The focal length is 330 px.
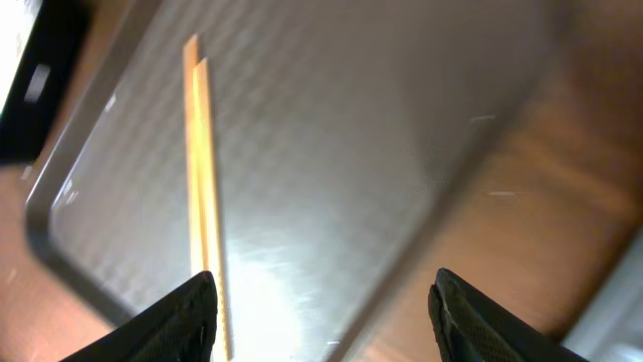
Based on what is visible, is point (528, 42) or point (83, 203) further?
point (83, 203)

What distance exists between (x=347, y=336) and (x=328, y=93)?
0.18m

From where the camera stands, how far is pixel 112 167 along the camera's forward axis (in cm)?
28.1

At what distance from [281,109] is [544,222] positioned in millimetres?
201

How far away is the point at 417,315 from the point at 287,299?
0.10m

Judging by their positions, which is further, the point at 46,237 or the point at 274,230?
the point at 46,237

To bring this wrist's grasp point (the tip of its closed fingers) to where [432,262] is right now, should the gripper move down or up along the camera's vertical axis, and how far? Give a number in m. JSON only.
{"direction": "down", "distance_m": 0.024}

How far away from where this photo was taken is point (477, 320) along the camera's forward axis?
67 millimetres

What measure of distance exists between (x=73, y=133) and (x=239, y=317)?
0.719 ft

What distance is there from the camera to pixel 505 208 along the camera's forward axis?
22.2cm

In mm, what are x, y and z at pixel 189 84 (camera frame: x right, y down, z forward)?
(-106, -78, 267)

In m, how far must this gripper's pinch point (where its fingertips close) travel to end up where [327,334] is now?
0.17

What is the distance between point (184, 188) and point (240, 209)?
0.05 m

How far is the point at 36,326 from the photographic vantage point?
0.30 m

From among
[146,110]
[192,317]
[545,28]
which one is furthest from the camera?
[146,110]

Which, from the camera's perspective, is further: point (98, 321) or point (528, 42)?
point (98, 321)

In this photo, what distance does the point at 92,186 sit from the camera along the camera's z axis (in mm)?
284

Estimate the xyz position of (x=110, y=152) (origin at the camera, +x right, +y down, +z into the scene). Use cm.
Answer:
(-18.1, -2.4, 28.1)

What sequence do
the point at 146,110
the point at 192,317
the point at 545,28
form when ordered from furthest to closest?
1. the point at 146,110
2. the point at 545,28
3. the point at 192,317

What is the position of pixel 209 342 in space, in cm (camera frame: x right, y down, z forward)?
(-3.1, 4.6, 9.2)

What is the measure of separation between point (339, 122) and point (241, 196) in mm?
95

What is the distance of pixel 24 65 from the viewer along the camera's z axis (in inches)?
10.06

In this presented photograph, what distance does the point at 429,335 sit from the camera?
0.23 metres

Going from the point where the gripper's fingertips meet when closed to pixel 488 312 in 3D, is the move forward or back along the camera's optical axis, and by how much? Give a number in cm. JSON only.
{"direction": "back", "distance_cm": 2.6}

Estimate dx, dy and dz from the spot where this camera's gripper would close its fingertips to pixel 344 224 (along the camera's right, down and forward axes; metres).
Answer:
(0.019, -0.001, 0.147)

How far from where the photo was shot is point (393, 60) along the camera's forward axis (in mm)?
236

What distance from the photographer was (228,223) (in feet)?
0.85
